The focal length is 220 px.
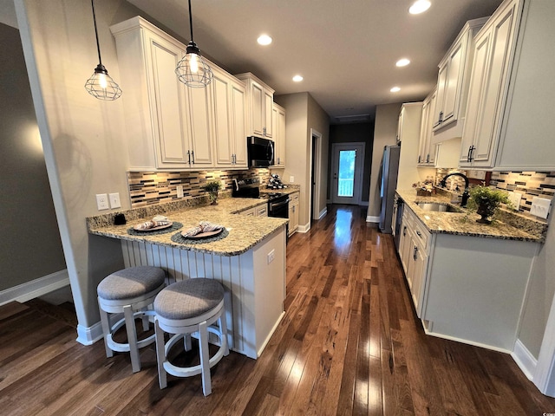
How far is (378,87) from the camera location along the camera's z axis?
4.09 meters

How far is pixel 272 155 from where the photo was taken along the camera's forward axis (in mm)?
3914

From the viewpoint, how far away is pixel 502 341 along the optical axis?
5.65ft

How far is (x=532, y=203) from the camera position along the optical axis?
1648mm

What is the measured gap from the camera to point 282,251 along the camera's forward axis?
2.01 metres

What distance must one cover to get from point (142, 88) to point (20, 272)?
97.1 inches

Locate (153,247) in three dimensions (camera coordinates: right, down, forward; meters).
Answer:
(-1.03, 0.33, 1.85)

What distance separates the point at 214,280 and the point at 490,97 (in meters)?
2.43

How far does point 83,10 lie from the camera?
5.48 feet

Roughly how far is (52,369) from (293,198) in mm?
3696

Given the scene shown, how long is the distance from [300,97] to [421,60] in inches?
82.8

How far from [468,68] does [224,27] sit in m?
2.40

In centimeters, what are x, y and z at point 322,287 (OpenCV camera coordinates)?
(54, 96, 269)

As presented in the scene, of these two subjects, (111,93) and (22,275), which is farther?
(22,275)

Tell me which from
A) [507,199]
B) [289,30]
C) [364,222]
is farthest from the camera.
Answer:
[364,222]

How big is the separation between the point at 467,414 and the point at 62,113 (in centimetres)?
325

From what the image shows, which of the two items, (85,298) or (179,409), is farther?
(85,298)

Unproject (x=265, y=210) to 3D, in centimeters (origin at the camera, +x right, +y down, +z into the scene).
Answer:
(-17, 3, 332)

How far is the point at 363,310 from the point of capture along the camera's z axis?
2262 millimetres

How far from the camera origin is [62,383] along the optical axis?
1493mm

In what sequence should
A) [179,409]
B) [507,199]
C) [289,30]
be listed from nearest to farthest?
[179,409] → [507,199] → [289,30]

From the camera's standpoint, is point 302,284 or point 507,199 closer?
point 507,199

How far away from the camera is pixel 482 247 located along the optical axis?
1.66m
